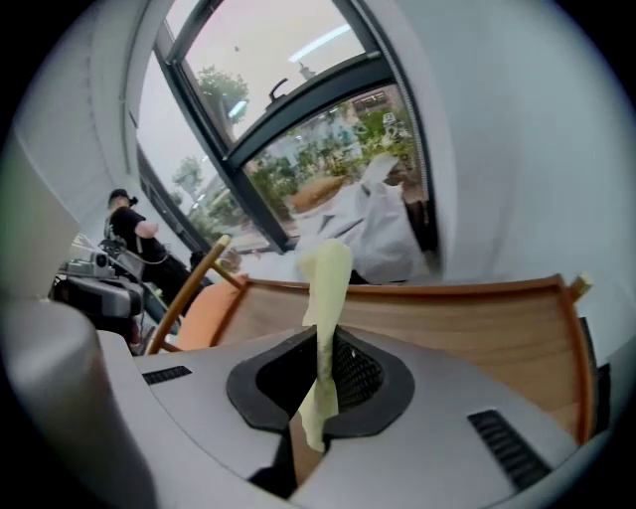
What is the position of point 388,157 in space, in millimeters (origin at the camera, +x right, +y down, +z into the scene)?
(323, -481, 649)

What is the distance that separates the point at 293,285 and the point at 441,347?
0.263 meters

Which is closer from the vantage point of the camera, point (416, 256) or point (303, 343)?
point (303, 343)

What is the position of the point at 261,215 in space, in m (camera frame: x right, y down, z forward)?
(-0.395, -0.240, 0.899)

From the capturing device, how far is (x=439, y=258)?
427 millimetres

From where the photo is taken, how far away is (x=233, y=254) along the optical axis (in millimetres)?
1225

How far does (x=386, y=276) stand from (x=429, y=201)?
309 millimetres

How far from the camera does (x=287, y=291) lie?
31.2 centimetres

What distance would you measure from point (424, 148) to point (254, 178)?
2.940 feet

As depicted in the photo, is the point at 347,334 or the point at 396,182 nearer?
the point at 347,334

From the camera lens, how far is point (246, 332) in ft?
0.931

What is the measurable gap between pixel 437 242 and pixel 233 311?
0.676 metres

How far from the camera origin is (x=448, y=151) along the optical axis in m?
0.185

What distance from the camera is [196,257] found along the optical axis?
6.187ft

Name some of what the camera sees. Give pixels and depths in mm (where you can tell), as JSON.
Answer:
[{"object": "cloth", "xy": [326, 283], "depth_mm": 103}, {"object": "tabletop", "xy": [477, 319]}]

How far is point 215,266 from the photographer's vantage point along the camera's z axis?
340 millimetres

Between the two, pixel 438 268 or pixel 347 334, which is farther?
pixel 438 268

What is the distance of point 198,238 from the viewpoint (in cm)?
179.4
